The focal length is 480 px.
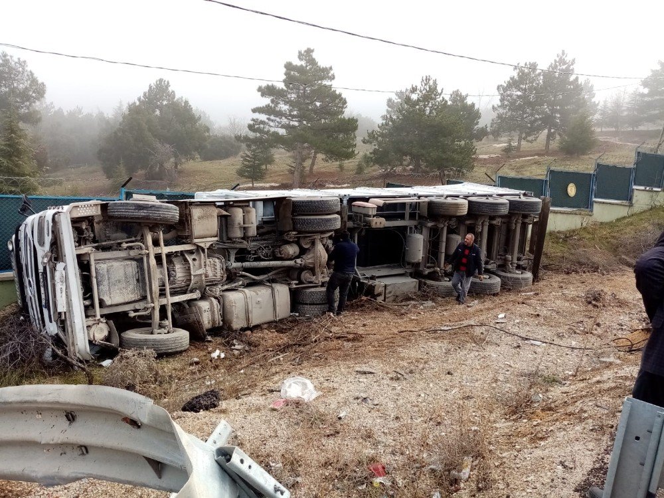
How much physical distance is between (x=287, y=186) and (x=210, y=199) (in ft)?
75.0

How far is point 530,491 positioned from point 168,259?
5.03 metres

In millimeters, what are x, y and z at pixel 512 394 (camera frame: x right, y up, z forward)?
(1794, -1450, 4758)

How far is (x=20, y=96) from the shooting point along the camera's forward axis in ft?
131

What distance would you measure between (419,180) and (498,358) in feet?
75.6

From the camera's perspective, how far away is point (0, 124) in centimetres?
3136

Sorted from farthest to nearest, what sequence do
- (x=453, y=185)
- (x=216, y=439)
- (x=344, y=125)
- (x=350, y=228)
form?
(x=344, y=125) → (x=453, y=185) → (x=350, y=228) → (x=216, y=439)

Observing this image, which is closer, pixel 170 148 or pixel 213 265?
pixel 213 265

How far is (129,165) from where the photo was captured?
36.9m

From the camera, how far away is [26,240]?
566cm

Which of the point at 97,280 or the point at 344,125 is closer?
the point at 97,280

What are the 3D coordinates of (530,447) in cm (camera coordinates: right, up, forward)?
(145, -145, 349)

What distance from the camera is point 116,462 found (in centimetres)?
210

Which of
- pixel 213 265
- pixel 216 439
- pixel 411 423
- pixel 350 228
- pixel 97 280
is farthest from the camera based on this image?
pixel 350 228

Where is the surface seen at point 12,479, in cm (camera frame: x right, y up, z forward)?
(-147, -106, 220)

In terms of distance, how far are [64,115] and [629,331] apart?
3430 inches

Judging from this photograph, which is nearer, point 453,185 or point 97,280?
point 97,280

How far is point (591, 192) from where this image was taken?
1585cm

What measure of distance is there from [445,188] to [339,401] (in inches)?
302

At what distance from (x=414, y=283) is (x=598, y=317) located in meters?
3.17

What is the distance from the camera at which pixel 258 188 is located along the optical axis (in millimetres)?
28203

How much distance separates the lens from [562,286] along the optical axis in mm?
10258

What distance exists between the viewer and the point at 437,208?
929 cm
